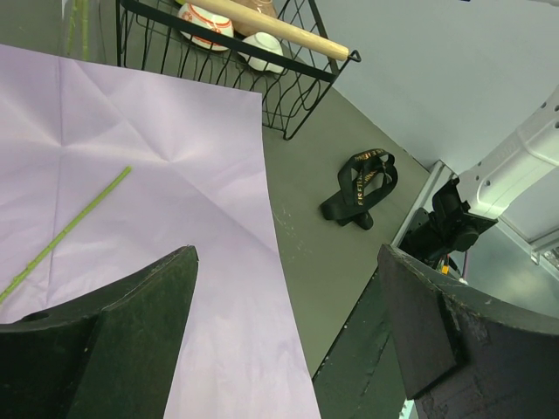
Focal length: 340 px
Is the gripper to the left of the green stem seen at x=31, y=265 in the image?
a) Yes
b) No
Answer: b
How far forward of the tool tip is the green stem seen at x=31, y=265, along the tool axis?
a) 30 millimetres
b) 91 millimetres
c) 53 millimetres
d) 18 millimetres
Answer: b
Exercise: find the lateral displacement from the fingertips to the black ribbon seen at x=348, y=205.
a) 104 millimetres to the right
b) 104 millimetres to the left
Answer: a
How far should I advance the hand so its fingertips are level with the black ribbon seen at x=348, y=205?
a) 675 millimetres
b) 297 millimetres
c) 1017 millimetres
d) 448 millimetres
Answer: b
